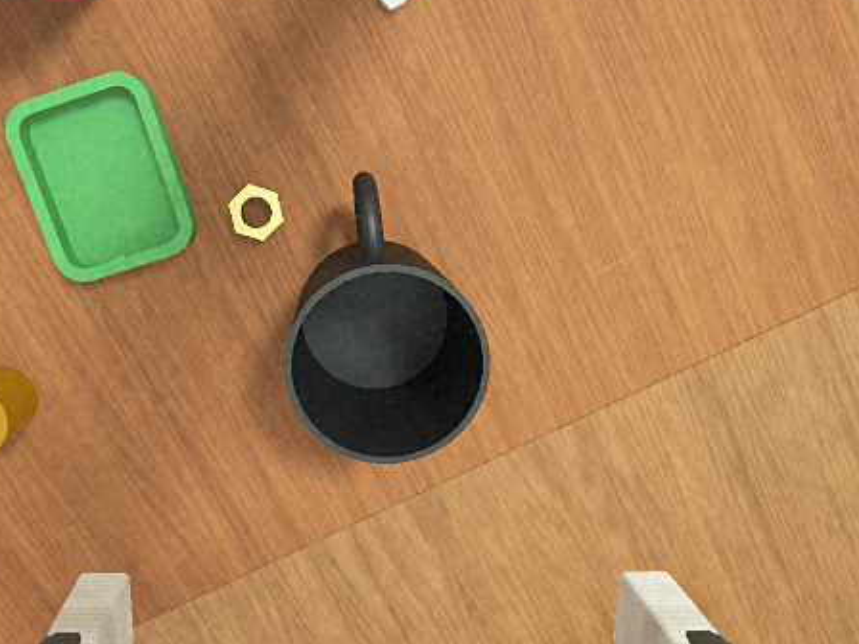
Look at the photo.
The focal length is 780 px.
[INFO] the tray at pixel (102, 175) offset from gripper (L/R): 0.123 m to the left.
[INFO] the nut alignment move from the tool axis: 0.047 m to the left; 0.041 m up.
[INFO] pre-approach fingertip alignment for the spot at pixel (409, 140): 0.039 m to the right; 0.083 m up.
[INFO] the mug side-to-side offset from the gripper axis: 0.028 m to the right.
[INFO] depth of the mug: 0.433 m.
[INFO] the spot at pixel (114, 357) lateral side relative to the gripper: Left.
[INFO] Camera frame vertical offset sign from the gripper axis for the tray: Up.
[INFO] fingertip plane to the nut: 0.294 m.
